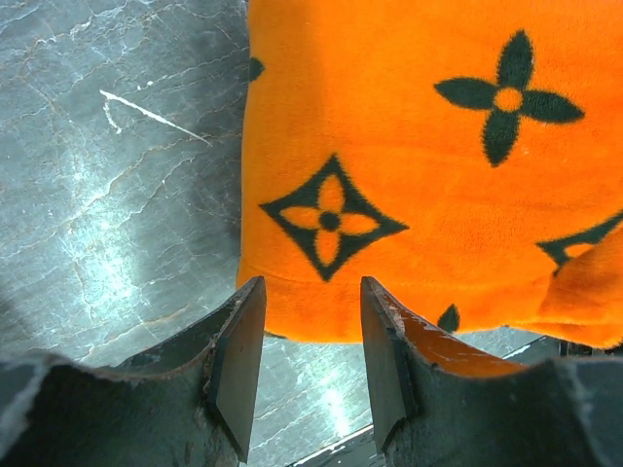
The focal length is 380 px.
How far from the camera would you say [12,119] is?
20.8 centimetres

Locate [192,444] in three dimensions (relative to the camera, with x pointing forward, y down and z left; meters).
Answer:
(0.067, 0.038, 0.022)

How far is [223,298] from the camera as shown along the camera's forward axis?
0.281m

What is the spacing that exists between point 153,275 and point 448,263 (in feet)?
0.625

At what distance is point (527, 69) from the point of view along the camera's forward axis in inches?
6.37

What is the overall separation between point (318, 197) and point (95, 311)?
0.176 m

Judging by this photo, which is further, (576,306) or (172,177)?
(172,177)

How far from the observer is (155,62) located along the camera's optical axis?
0.748 ft

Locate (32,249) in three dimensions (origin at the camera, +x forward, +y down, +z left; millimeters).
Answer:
(227, 10, 172)

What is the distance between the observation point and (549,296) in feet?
0.677

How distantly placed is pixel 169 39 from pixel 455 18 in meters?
0.165

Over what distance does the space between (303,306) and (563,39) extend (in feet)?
0.550

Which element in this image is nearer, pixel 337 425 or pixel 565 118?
pixel 565 118

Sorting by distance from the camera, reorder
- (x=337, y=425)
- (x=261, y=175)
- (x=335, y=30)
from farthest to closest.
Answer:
(x=337, y=425) → (x=261, y=175) → (x=335, y=30)

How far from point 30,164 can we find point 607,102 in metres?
0.299

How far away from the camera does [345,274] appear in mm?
192

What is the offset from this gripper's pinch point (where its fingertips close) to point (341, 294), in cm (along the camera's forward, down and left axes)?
(4.5, 1.2, -1.5)

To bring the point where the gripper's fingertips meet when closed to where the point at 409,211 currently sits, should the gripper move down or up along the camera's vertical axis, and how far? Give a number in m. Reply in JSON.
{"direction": "up", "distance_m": 0.029}

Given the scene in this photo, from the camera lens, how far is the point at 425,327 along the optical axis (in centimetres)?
9.3

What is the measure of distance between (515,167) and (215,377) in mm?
160

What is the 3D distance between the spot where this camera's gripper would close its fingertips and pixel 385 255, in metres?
0.056

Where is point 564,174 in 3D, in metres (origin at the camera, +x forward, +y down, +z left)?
(0.175, -0.027, -0.115)

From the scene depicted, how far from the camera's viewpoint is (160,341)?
0.887 ft

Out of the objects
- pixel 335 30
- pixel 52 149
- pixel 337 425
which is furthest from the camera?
pixel 337 425

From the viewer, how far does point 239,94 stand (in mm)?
251

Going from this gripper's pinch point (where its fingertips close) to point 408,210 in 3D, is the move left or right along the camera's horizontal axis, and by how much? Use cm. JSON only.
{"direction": "right", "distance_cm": 4.6}

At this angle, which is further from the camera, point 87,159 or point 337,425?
point 337,425
